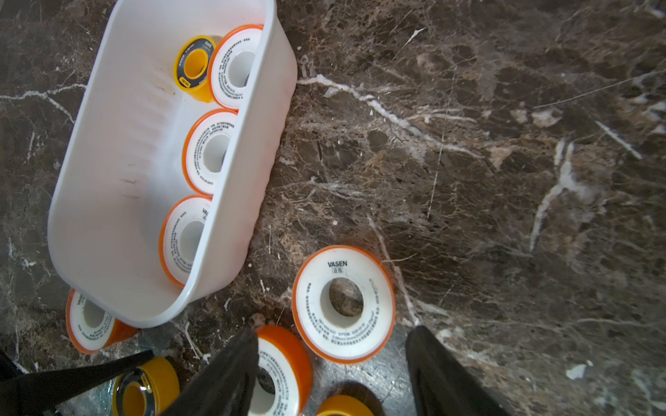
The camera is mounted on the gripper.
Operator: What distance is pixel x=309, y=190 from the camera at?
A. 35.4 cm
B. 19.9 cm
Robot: B
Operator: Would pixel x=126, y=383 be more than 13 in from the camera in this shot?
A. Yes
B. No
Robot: B
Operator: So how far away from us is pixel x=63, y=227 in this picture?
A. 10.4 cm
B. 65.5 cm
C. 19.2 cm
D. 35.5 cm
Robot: C
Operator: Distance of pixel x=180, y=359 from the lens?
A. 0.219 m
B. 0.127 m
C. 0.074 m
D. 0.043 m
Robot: A
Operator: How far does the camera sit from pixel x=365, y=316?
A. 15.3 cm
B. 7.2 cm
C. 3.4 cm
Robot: A
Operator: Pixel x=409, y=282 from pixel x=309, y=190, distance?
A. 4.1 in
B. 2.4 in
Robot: A
